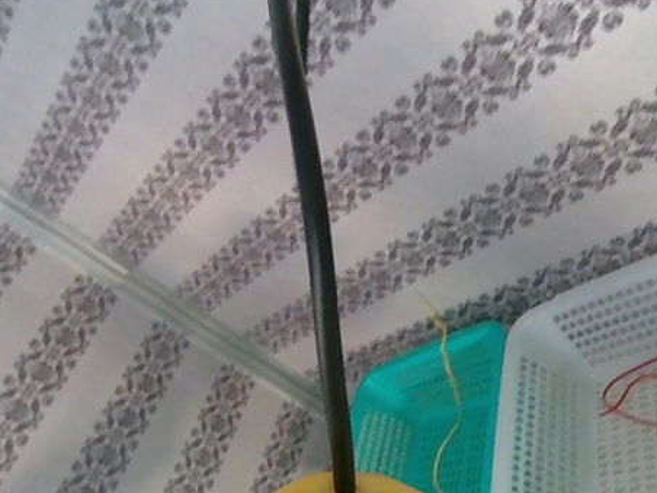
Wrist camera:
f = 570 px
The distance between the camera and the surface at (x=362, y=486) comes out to 82 millimeters.
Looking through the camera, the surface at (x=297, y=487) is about 82 millimeters away.
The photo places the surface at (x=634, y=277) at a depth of 546 millimeters.
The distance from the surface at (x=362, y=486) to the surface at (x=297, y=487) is 10 millimeters.
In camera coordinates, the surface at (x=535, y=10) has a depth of 464 millimeters.
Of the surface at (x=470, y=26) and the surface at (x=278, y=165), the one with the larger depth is the surface at (x=278, y=165).
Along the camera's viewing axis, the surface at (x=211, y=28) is 562 millimeters out.
